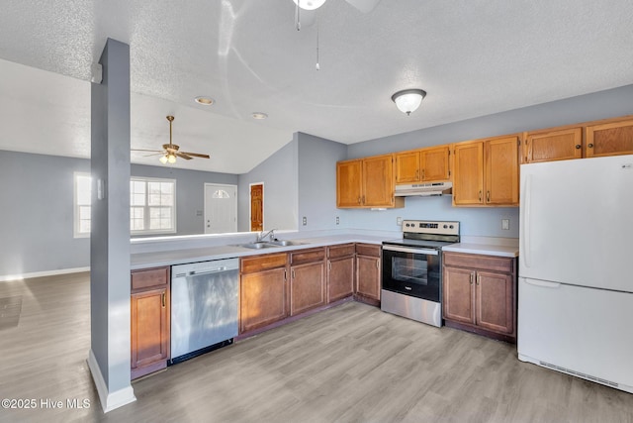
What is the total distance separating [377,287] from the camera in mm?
3834

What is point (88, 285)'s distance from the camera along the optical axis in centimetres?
497

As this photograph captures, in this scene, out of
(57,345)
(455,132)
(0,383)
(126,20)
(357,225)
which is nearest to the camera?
(126,20)

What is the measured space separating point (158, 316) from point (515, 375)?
9.63 feet

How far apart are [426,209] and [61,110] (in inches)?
209

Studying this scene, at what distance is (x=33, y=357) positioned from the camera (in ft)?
8.35

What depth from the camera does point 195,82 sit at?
2.57 m

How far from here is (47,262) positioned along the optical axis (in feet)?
18.6

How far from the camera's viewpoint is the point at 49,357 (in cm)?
255

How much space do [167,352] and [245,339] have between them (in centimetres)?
77

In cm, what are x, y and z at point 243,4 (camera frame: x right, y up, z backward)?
(-40, 114, -157)

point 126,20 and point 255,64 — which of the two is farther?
point 255,64

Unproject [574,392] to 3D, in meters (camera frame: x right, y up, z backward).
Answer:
(1.89, -1.33, -2.09)

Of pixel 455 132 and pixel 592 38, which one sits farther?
pixel 455 132

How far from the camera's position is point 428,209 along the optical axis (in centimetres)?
395

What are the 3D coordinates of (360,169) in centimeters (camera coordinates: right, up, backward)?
(68, 64, -441)

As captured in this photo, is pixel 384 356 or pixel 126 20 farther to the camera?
pixel 384 356

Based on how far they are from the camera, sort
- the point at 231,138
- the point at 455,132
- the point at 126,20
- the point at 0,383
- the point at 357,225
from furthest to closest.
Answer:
the point at 231,138, the point at 357,225, the point at 455,132, the point at 0,383, the point at 126,20

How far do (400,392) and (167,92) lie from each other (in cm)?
329

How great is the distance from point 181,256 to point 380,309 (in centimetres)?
255

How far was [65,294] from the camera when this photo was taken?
4402 millimetres

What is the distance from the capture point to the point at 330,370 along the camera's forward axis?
2.38 meters

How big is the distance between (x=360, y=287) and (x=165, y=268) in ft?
8.46
